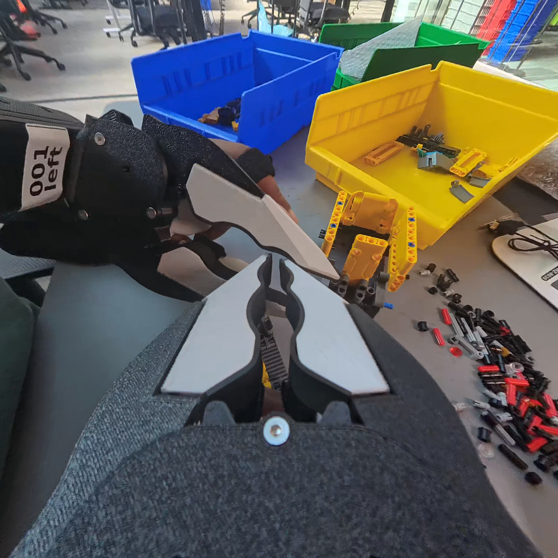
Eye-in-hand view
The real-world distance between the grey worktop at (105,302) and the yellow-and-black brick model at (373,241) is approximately 9.9 inches.
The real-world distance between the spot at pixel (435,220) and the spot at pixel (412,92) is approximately 11.2 inches.
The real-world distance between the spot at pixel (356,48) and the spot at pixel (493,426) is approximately 22.5 inches.
